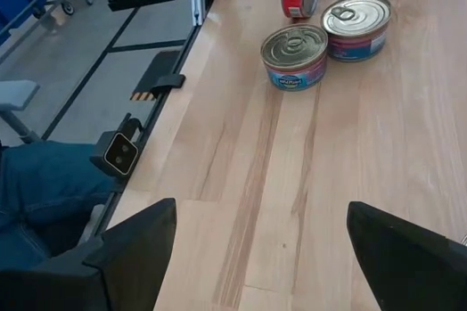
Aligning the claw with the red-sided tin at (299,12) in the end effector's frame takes 0.083m to the right and 0.115m up.
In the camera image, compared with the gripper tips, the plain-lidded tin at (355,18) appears higher.
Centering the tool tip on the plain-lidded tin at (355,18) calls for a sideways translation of 0.137m to the right.
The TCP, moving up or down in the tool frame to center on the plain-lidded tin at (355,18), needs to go 0.099m up.
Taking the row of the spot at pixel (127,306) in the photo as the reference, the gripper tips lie above it.
